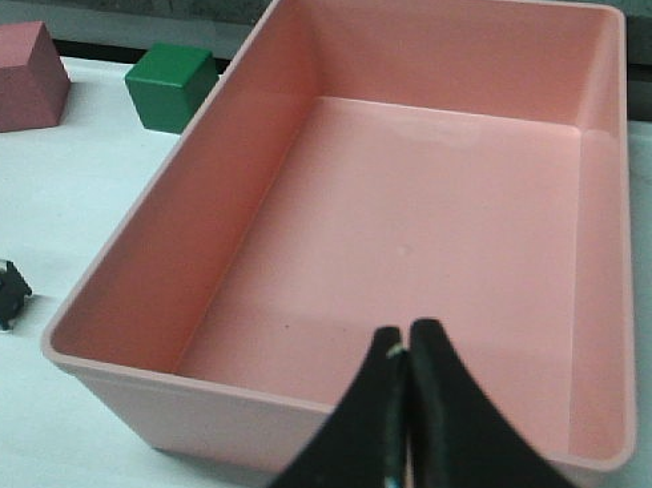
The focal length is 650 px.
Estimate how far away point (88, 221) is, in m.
0.45
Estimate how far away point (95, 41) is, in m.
0.58
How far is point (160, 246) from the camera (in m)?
0.34
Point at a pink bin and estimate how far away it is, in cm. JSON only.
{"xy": [402, 156], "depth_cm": 49.2}
